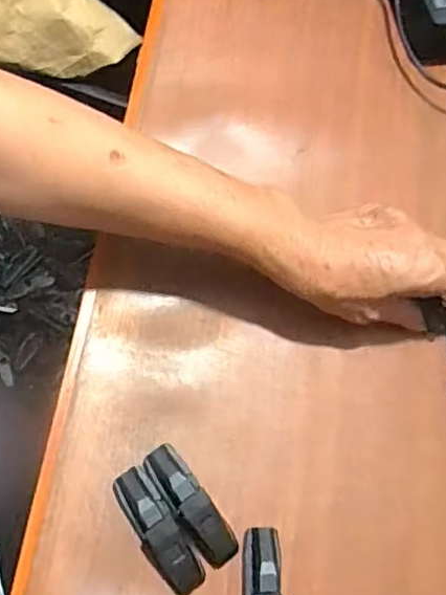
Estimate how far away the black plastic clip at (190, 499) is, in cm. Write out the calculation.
Endpoints: (156, 448), (228, 561)
Physical span ≈ 7.9 cm
Span in pixels = √((228 - 156)² + (561 - 448)²) = 134 px
Focal length ≈ 610 px
Distance from the camera = focal length · physical span / span in pixels = 610 · 7.9 / 134 = 36.0 cm
